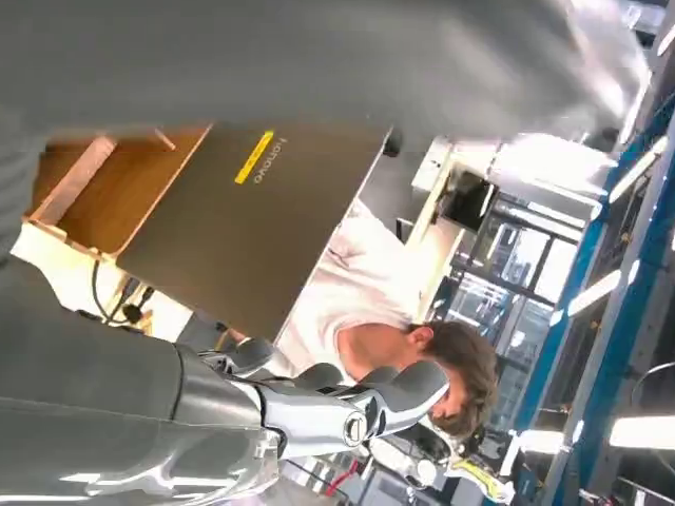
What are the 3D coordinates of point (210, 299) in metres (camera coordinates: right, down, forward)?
(-0.124, 0.046, 0.440)

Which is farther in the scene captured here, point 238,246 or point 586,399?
point 586,399

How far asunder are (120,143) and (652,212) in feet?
15.86

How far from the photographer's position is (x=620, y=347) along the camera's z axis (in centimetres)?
383.3

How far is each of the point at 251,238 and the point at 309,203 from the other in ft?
0.22

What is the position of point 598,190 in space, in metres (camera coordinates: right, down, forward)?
(3.333, -0.804, 5.912)

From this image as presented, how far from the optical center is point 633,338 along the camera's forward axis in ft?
12.65

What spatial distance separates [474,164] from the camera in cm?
319.3

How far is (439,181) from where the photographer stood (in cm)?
290.3

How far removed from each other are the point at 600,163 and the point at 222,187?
6576 mm

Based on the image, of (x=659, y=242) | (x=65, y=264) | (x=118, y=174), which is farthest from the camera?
(x=659, y=242)

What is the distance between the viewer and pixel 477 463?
204.0 cm

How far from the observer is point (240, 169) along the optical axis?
0.51 meters

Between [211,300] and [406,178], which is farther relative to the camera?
[406,178]

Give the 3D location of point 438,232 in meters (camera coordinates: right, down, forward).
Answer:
(0.685, -0.141, 3.150)

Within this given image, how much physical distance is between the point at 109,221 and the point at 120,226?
0.037 ft

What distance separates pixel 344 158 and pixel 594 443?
4.10m

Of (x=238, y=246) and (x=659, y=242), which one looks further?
(x=659, y=242)

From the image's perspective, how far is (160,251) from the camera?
1.613 ft

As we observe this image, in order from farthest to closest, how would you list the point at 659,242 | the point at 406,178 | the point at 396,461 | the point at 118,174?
the point at 659,242
the point at 406,178
the point at 396,461
the point at 118,174

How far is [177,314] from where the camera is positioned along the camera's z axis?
2.350ft

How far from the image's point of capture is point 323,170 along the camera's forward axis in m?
0.47

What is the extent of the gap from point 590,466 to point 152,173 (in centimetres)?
425.7
